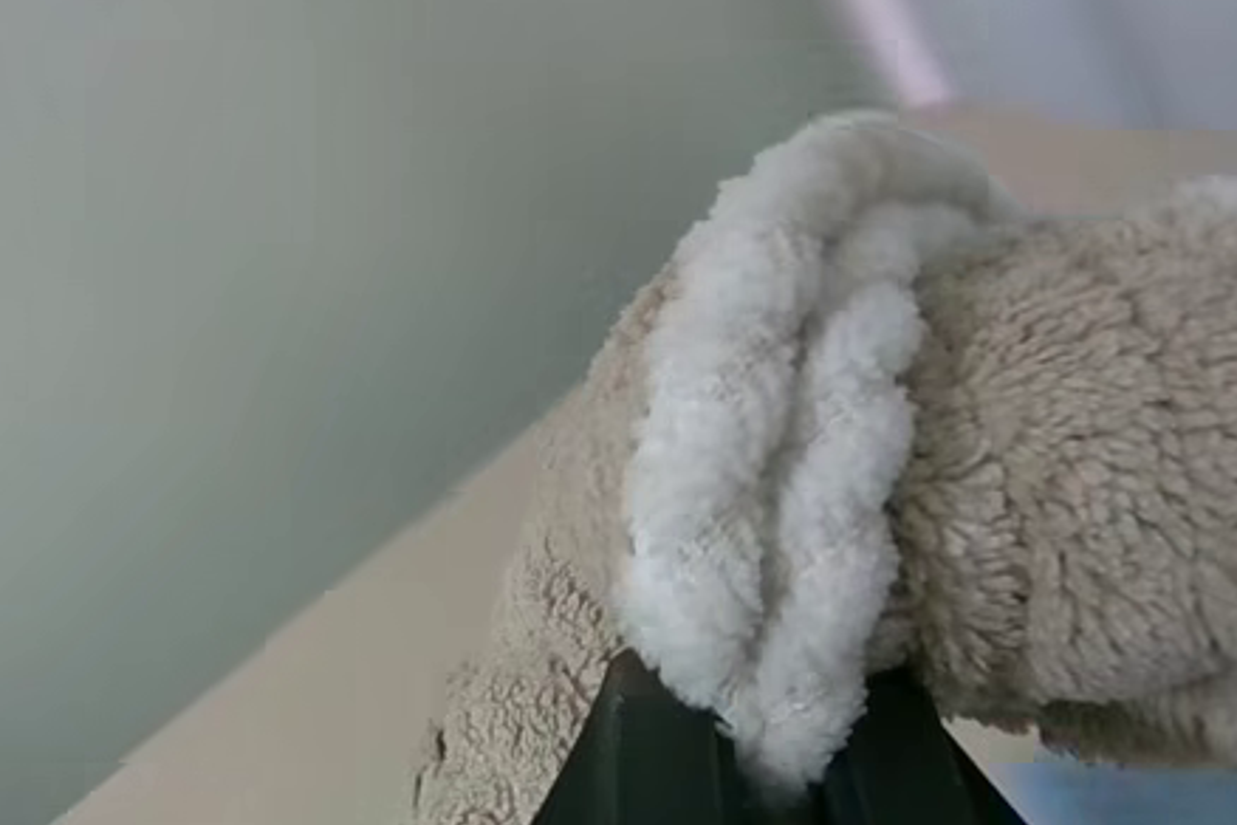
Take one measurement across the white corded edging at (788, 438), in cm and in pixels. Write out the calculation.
Actual size ≈ 1.7 cm
Endpoints: (651, 397), (900, 472)
Size in pixels = √((900 - 651)² + (472 - 397)²) = 260 px
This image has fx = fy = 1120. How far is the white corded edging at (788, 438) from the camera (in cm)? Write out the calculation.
Distance = focal length × actual size / size in pixels = 1120 × 1.7 / 260 = 7.3 cm
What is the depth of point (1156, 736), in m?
0.080
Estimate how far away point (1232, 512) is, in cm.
6.9
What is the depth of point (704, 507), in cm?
7.2
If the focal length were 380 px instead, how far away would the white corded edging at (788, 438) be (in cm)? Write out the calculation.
Distance = focal length × actual size / size in pixels = 380 × 1.7 / 260 = 2.5 cm
